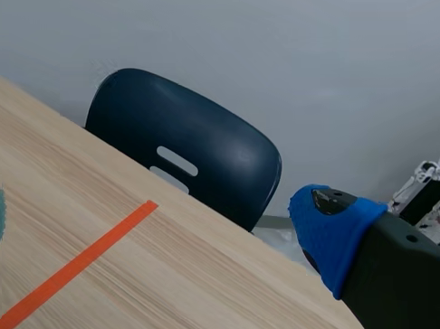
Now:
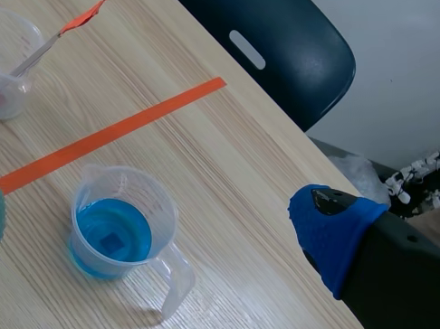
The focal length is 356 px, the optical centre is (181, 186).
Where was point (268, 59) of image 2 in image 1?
[199, 165]
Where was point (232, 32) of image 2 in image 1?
[159, 148]
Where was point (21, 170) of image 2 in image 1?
out of view
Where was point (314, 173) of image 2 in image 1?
[271, 274]
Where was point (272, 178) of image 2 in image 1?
[227, 294]
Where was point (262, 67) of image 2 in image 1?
[195, 173]
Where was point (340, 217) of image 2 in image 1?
on the gripper
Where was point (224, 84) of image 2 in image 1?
[155, 206]
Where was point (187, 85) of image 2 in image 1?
[116, 218]
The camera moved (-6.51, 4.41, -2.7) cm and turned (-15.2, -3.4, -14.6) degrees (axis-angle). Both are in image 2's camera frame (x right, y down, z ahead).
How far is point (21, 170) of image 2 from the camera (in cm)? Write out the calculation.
In image 1: out of view, so can't triangulate
Estimated depth ≈ 38.1 cm
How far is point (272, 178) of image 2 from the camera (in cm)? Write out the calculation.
In image 1: (227, 294)
Lens distortion: small
With the camera's turn undone = (227, 294) rotated by (15.2, 3.4, 14.6) degrees = (230, 208)
Parallax in x = 230 − 272 = -42 px
Pixels from centre = 230 − 181 = 49 px
Depth = (focal length × move right − pixels from centre × move ahead) / parallax = (356 × (-6.51) − 49 × (-2.7)) / (-42) = (-2317.56 − (-132.3)) / (-42) = -2185.26 / (-42) = 52.0 cm
